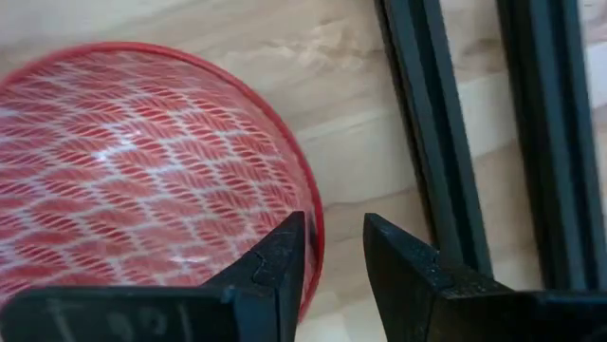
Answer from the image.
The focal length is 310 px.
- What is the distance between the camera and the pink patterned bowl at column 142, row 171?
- Around 14.1 cm.
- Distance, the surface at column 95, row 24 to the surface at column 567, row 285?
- Around 25.3 cm.
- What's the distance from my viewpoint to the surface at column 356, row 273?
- Around 16.0 cm.
